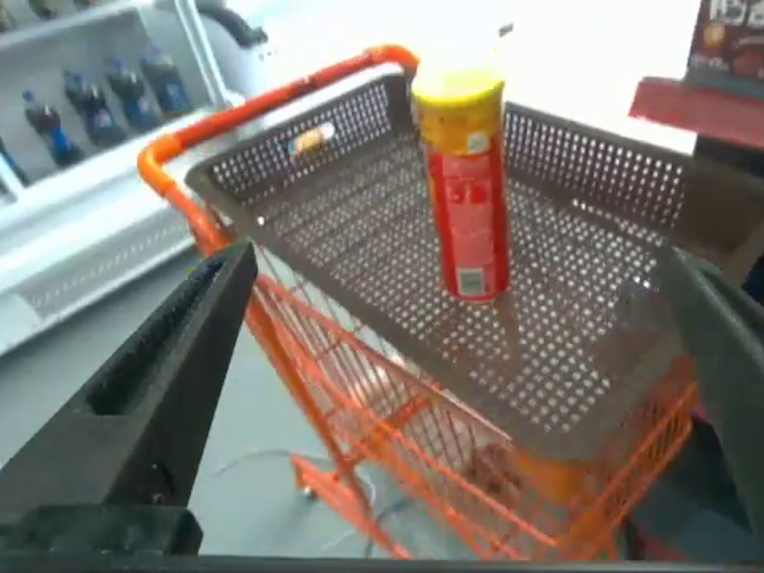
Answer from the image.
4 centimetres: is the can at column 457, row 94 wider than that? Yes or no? Yes
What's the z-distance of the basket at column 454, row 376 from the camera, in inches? 16.0
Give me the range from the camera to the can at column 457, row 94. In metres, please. 0.359
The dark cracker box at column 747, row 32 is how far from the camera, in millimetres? 493
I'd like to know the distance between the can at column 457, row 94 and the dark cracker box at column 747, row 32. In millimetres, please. 335
